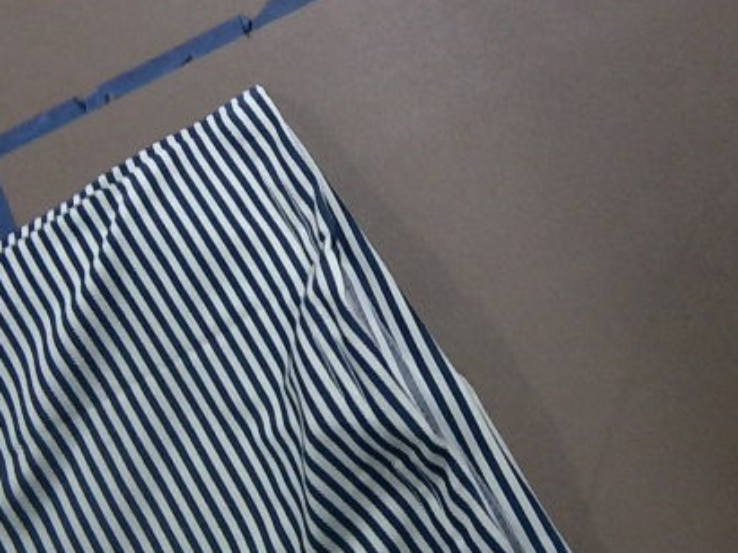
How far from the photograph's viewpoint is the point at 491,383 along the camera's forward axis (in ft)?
0.992

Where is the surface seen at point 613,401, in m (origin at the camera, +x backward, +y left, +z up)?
(-0.296, -0.087, -0.045)

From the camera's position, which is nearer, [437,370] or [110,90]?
[437,370]

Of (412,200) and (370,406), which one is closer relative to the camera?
(370,406)

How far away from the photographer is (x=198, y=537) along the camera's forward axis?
0.960ft

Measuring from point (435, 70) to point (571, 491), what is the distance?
173 millimetres

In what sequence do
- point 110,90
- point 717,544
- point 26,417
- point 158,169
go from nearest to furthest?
point 717,544 < point 26,417 < point 158,169 < point 110,90

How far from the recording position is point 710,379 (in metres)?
0.296

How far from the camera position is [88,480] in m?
0.302

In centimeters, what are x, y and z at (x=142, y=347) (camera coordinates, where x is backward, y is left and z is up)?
(-31.4, 8.7, -2.7)

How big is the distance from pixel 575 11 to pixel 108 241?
208 millimetres

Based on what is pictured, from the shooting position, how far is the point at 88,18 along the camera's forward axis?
0.366m

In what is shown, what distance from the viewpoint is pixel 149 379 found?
311mm

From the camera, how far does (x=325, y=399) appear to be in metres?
0.295

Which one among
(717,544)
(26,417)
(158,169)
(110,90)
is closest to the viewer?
(717,544)

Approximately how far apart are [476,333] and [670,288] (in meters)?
0.072

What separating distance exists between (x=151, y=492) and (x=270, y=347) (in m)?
0.069

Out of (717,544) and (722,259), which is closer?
(717,544)

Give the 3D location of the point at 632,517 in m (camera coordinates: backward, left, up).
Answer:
(-0.284, -0.091, -0.083)

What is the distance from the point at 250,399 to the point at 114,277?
73 millimetres

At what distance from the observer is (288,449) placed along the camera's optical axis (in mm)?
296

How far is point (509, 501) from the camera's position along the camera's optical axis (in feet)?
0.940

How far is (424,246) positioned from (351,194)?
0.037 m
